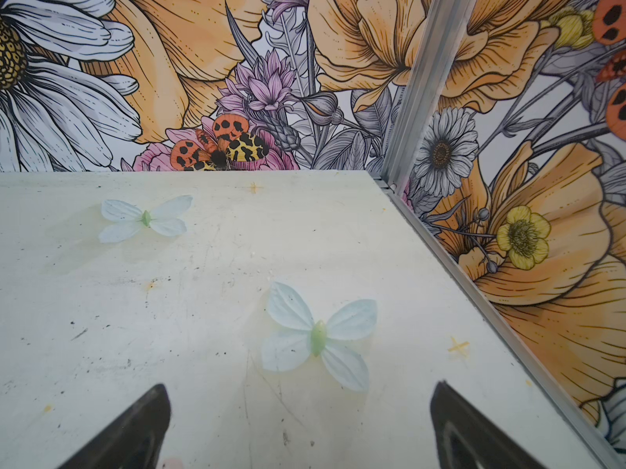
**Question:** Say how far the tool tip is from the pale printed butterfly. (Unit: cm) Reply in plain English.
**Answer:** Approximately 13.1 cm.

